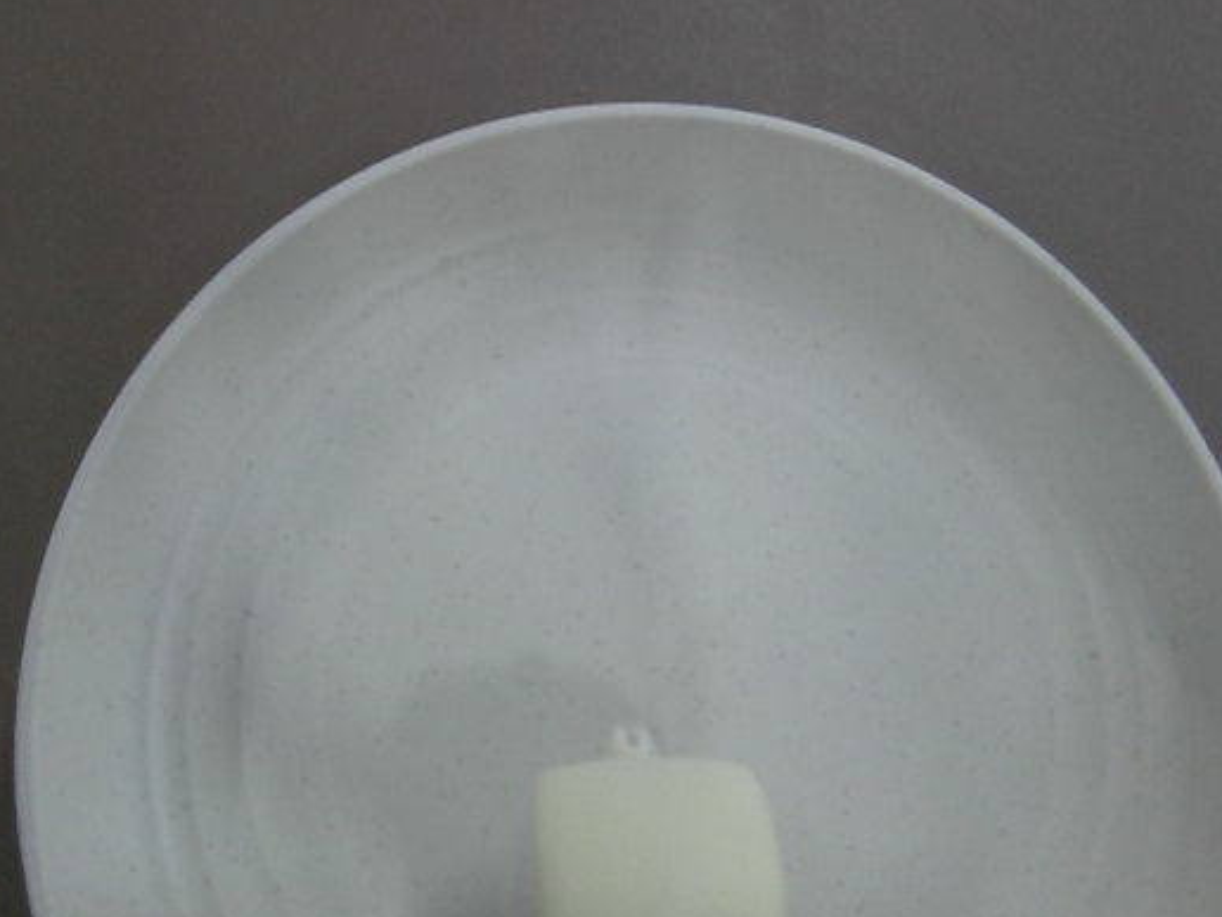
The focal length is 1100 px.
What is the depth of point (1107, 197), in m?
0.233
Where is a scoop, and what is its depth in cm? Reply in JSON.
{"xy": [661, 880], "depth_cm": 12.8}
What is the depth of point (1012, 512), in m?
0.204
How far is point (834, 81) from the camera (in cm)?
23.3
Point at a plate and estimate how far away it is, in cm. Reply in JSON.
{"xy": [678, 418], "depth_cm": 20.6}
